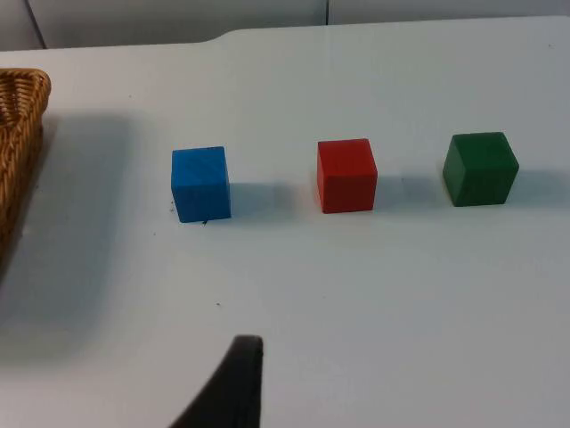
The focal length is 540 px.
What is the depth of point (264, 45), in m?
0.707
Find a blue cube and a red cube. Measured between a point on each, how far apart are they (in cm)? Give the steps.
Blue cube: at (199, 180), depth ≈ 47.4 cm
Red cube: at (347, 174), depth ≈ 47.2 cm
Gap in the image plane ≈ 13.0 cm
Depth gap = 47.4 - 47.2 = 0.2 cm
Total distance = √(gap in the image plane² + depth gap²) = √(13.0² + 0.2²) = 13.0 cm
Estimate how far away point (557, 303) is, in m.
0.437
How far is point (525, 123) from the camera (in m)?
0.590
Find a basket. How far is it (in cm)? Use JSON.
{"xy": [24, 86], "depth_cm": 56.5}
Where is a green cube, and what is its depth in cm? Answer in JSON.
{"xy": [482, 165], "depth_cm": 47.4}
